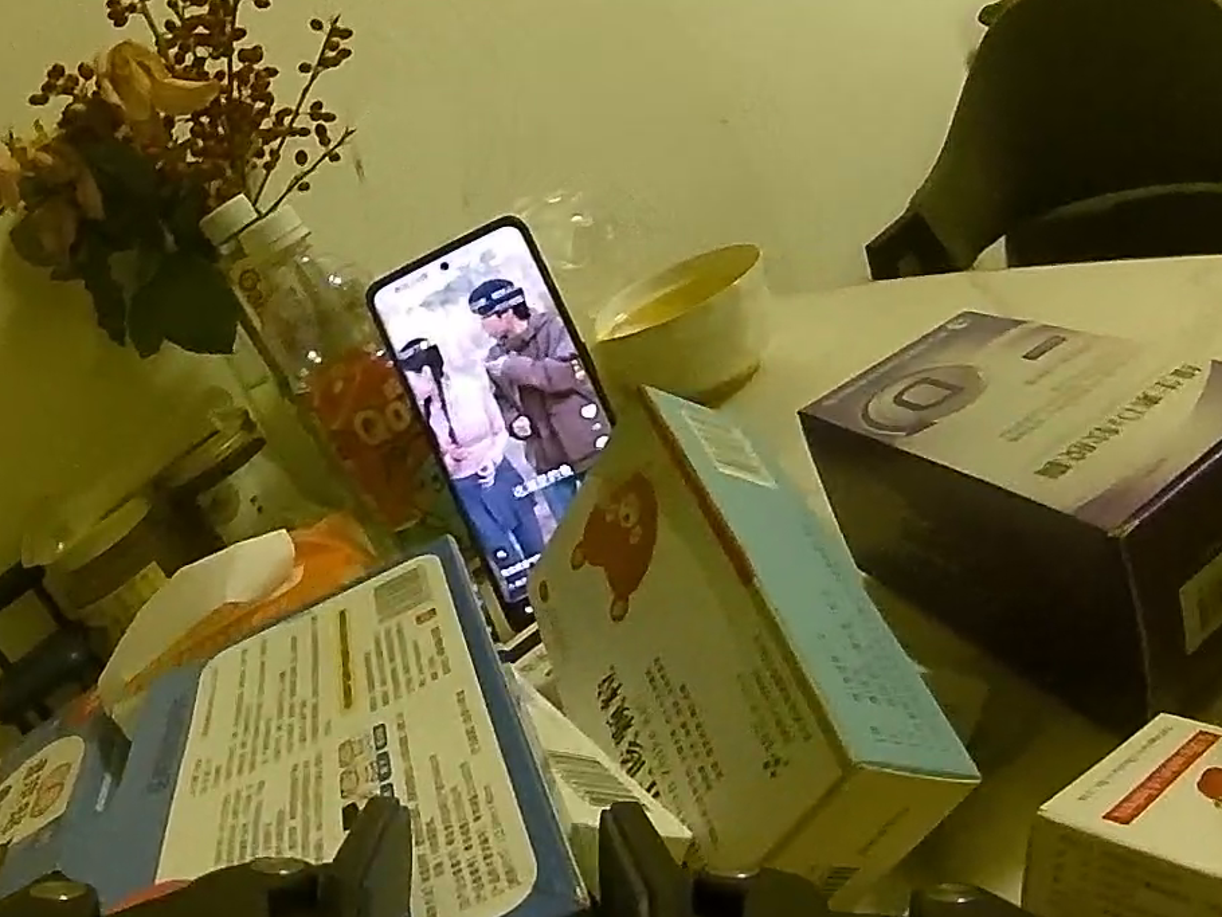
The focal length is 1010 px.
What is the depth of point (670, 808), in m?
0.218
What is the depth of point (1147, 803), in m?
0.158
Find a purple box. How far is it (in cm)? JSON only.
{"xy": [1109, 508], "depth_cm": 19.3}
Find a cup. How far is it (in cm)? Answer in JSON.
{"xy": [684, 332], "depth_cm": 52.0}
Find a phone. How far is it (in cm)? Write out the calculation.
Location: (476, 326)
Opposite edges: (437, 454), (598, 387)
Size in pixels = √((598 - 437)² + (454 - 387)²) = 174 px
Real size ≈ 7.0 cm
Distance from the camera = focal length × real size / size in pixels = 1010 × 7.0 / 174 = 40.6 cm
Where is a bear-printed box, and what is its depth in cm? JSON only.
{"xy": [721, 647], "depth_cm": 21.9}
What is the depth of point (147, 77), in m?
0.476
